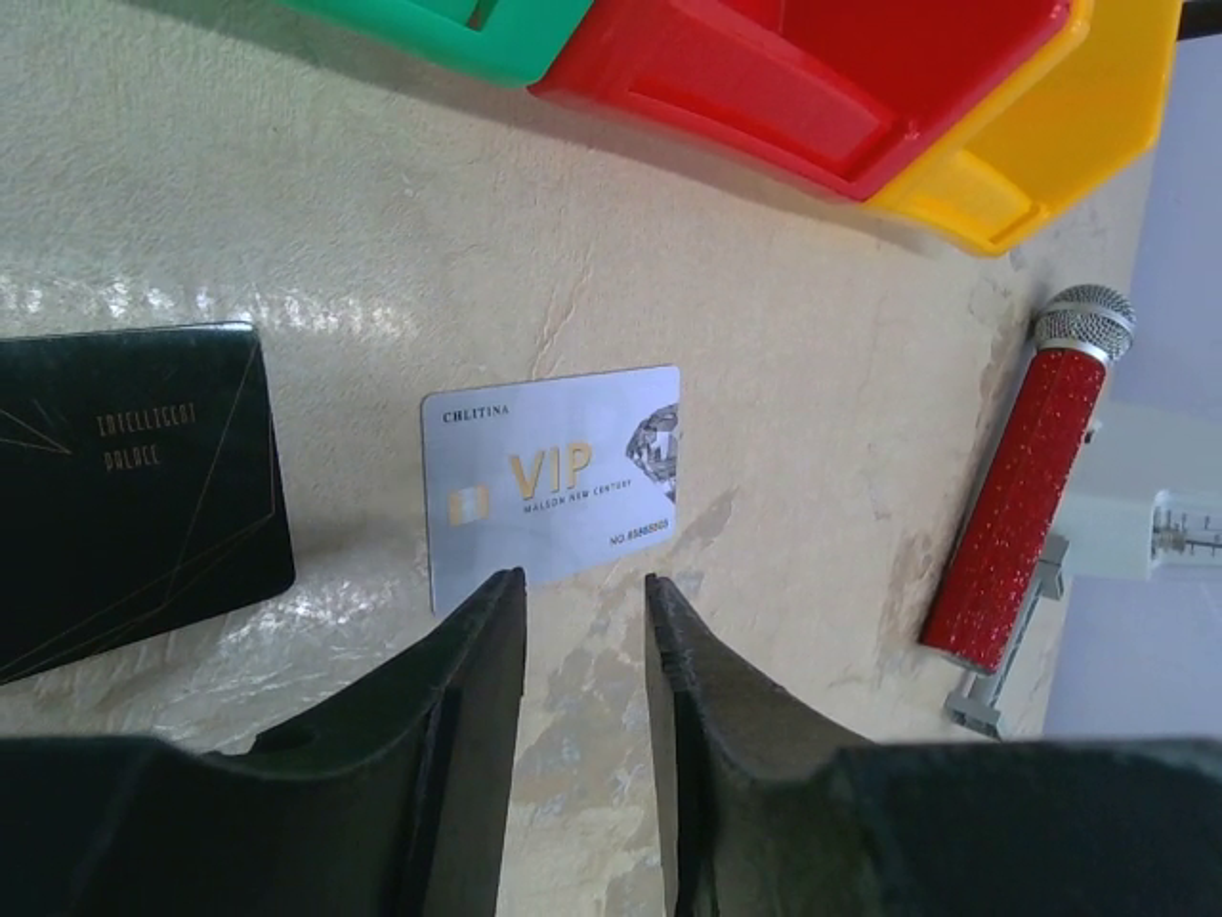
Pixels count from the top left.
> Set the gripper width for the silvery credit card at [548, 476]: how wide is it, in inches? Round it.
2 in
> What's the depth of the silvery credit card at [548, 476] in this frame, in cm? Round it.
19 cm
